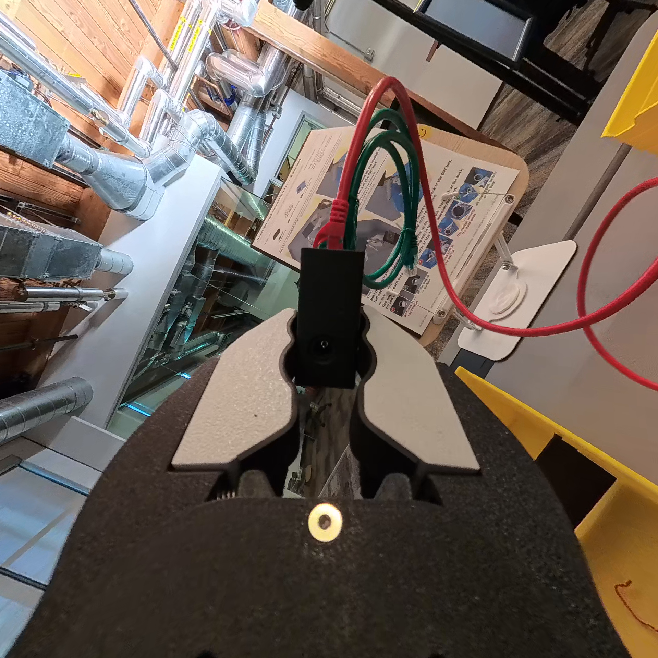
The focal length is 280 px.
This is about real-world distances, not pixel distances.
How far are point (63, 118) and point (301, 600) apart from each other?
253.7cm

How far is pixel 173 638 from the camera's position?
3.7 centimetres

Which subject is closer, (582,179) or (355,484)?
(582,179)

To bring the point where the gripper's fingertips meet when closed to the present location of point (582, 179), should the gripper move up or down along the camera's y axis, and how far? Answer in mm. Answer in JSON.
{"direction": "up", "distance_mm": 262}

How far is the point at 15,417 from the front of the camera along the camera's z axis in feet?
7.026

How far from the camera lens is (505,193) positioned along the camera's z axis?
41.1 cm

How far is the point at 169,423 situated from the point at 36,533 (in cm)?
349.3

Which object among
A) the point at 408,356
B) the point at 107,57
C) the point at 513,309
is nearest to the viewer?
the point at 408,356

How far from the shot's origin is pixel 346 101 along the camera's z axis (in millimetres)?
4118

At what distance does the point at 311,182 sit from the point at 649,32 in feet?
2.314

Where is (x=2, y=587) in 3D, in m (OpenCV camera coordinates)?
(-2.180, 1.729, 1.843)

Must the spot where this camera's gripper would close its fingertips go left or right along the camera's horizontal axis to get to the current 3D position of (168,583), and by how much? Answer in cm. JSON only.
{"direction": "left", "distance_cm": 2.4}

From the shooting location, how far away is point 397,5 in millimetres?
1469

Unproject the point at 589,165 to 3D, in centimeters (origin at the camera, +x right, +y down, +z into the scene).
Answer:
(47.2, -29.7, 50.0)

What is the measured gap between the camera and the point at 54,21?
1.854 meters

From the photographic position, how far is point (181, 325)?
4.121m

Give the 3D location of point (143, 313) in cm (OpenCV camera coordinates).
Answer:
(-184.7, -15.2, 275.3)

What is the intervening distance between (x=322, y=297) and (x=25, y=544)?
3459 mm

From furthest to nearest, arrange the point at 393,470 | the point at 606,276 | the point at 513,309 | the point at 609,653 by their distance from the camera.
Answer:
the point at 513,309, the point at 606,276, the point at 393,470, the point at 609,653

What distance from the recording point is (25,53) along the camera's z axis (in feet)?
4.300

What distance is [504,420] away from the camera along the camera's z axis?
381mm

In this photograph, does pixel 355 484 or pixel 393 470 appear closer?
pixel 393 470

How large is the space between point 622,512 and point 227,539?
0.351m

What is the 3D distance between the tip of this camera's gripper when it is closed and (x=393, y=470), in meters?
0.090

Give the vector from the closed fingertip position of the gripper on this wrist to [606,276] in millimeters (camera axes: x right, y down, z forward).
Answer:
(365, -61, 219)

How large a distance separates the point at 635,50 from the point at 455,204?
536 millimetres

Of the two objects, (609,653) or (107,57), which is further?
(107,57)
